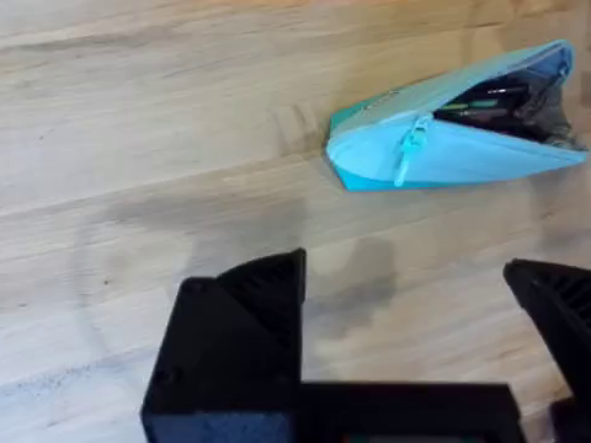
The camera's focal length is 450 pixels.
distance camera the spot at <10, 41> 15 inches or so.
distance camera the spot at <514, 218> 18 inches or so.
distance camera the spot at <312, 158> 17 inches or so.
